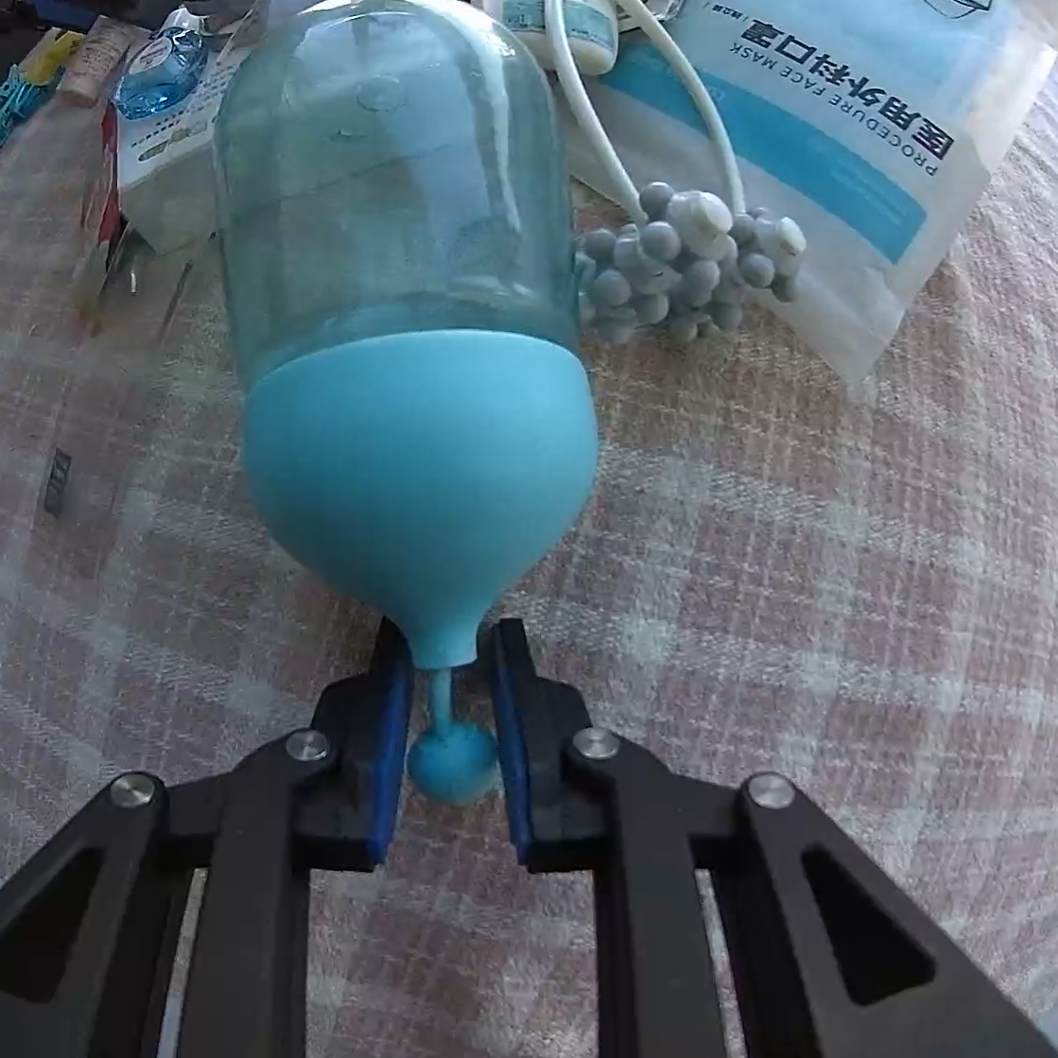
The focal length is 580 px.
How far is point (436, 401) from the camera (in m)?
0.08
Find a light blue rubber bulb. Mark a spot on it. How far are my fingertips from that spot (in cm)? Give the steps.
Where the fingertips would meet: at (456, 641), depth: about 12.9 cm
Light blue rubber bulb: at (393, 195), depth: about 8.7 cm
Forward = object depth - fingertip depth = 8.7 - 12.9 = -4.2 cm
Right of the fingertips: about -1.1 cm
Down from the fingertips: about -8.3 cm
Total distance = sqrt(forward^2 + right^2 + down^2) = sqrt((-4.2)^2 + (-1.1)^2 + (-8.3)^2) = 9.4 cm
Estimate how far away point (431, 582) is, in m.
0.09
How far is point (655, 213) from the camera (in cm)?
9.8
